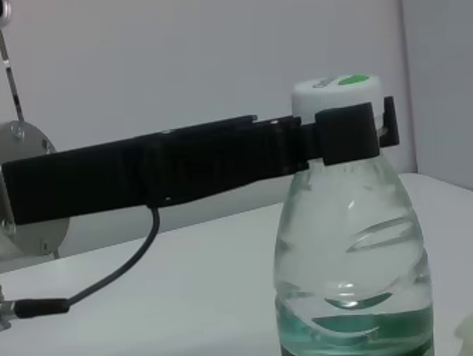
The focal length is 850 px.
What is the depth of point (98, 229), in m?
0.809
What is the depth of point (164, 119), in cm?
78.5
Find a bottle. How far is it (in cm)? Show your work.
Pixel: (351, 260)
Endpoints: (283, 355), (431, 347)
Size in the image = √((431 − 283)² + (355 − 347)²) = 148 px
Physical size ≈ 5.5 cm
Depth = focal length × physical size / size in the image = 850 × 5.5 / 148 = 31.6 cm
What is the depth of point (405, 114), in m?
0.831
